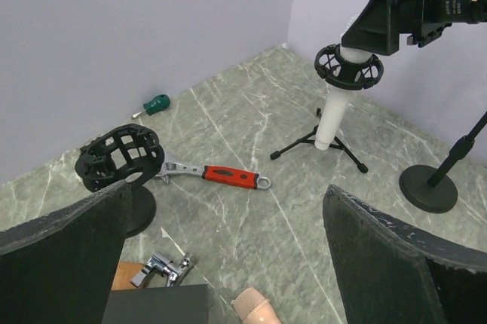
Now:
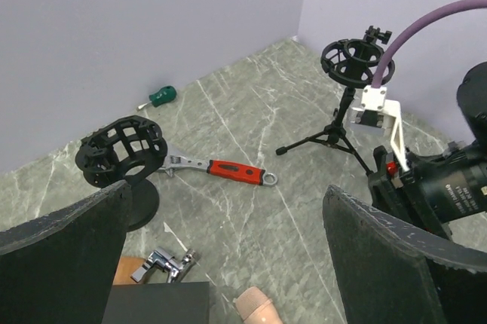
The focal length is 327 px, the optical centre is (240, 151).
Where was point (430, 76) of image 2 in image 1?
[415, 79]
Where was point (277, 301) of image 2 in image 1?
[274, 301]
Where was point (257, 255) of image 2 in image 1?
[253, 257]
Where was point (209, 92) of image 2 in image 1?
[202, 99]
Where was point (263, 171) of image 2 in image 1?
[257, 175]
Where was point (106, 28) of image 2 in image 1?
[101, 39]
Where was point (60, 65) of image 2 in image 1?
[56, 77]
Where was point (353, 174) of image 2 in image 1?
[345, 176]
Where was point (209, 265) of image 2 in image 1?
[207, 268]
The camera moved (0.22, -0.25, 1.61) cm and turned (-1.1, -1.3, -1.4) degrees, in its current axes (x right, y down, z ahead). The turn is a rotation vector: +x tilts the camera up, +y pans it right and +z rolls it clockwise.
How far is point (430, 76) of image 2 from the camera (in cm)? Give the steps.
In image 1: (415, 79)
Lens distortion: small
Corrected for the turn = (415, 79) rotated by (1.1, 1.3, 1.4) degrees = (427, 76)
Parallax in x = 427 − 430 = -3 px, too small to triangulate
Estimated depth ≈ 73.3 cm
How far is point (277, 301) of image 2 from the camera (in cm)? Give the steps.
In image 1: (274, 301)
Lens distortion: small
Corrected for the turn = (274, 301) rotated by (1.1, 1.3, 1.4) degrees = (278, 295)
Parallax in y = 295 − 301 = -6 px, too small to triangulate
Estimated depth ≈ 48.8 cm
